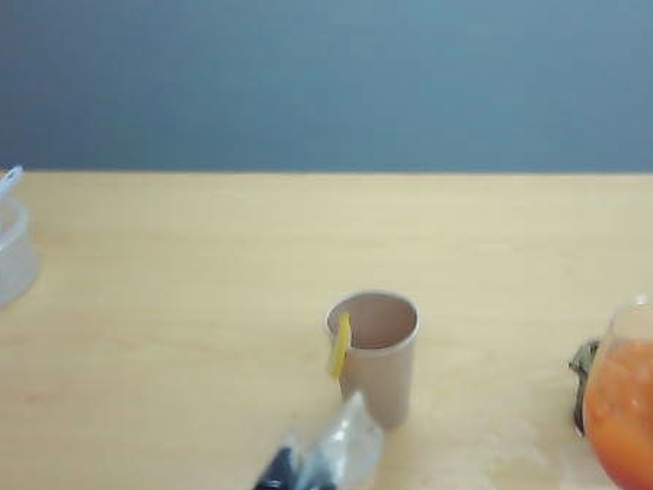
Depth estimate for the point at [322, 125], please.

The camera is 1148 mm from the point at [322, 125].

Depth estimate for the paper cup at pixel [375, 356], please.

The camera is 477 mm from the paper cup at pixel [375, 356].

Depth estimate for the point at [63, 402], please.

The camera is 601 mm from the point at [63, 402].

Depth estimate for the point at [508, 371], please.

The camera is 579 mm from the point at [508, 371].

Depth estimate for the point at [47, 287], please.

The camera is 758 mm from the point at [47, 287].

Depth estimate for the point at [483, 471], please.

The camera is 494 mm from the point at [483, 471].

